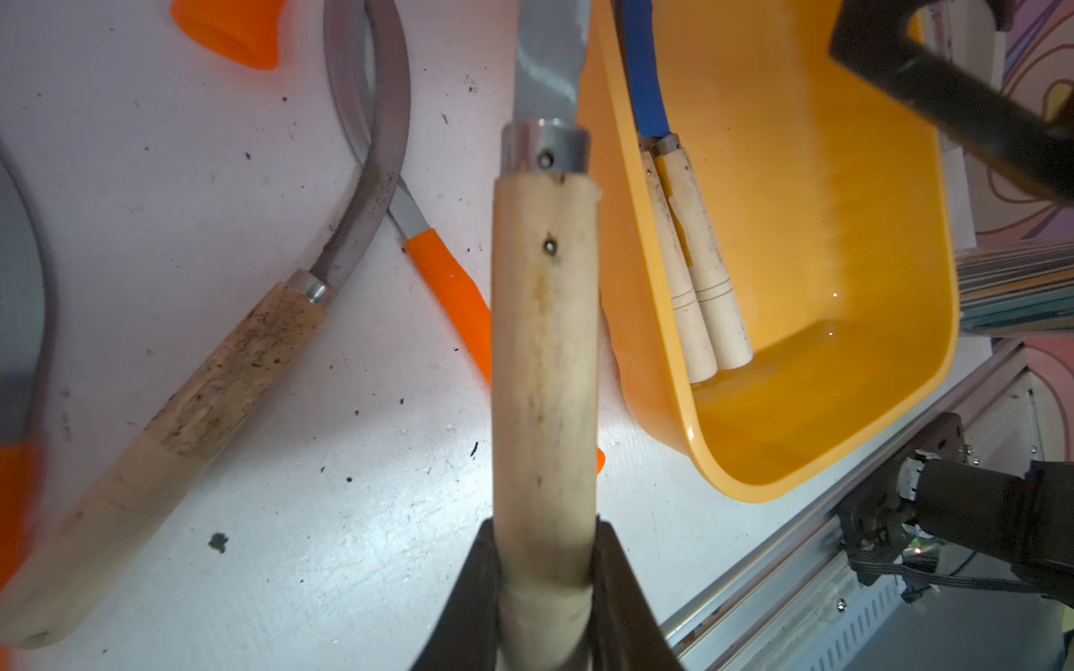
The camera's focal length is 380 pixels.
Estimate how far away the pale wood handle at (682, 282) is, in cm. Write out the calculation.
Physical size ≈ 10.8 cm
Edges: (661, 184), (704, 380)
Apparent size = √((704 − 661)² + (380 − 184)²) = 201 px
Distance from the camera = focal length × physical size / apparent size = 380 × 10.8 / 201 = 20.4 cm
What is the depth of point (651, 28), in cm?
22.3
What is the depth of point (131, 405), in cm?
14.0
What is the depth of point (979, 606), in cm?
39.8
